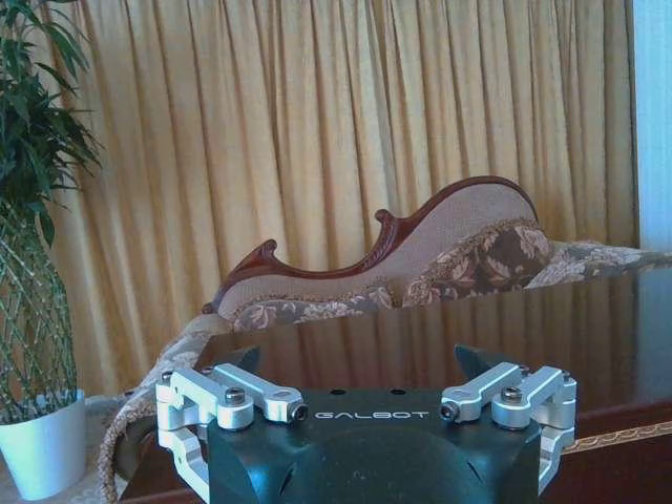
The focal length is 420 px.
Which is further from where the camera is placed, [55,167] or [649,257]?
[55,167]

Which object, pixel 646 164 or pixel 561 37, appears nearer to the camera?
pixel 646 164

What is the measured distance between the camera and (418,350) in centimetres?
59.1

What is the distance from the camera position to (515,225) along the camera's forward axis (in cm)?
183.9

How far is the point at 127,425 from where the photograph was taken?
0.975m

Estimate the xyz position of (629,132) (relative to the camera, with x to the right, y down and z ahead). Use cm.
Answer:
(193.1, -82.4, 272.2)

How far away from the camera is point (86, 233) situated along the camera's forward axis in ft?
7.512

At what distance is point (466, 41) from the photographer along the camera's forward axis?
2.548 meters

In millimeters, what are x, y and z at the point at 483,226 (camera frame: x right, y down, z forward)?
(685, -145, 1947)

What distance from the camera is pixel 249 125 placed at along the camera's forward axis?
93.89 inches

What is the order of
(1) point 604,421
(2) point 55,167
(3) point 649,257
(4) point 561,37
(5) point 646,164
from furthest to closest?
(4) point 561,37
(5) point 646,164
(2) point 55,167
(3) point 649,257
(1) point 604,421

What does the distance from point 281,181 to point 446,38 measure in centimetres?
134.4

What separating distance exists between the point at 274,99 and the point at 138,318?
1.480m

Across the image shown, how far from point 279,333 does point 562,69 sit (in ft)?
9.092

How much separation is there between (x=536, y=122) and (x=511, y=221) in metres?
1.211

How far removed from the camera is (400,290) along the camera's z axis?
1.861 metres

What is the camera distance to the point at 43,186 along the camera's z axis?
1.559 meters

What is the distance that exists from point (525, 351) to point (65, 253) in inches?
98.00

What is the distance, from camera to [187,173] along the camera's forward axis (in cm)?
236.1

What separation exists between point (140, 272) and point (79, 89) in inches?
40.47

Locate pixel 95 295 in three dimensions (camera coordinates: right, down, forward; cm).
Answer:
(-136.7, 21.6, 231.6)

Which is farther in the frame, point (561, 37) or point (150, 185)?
point (561, 37)

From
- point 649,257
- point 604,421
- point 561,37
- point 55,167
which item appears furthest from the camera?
point 561,37
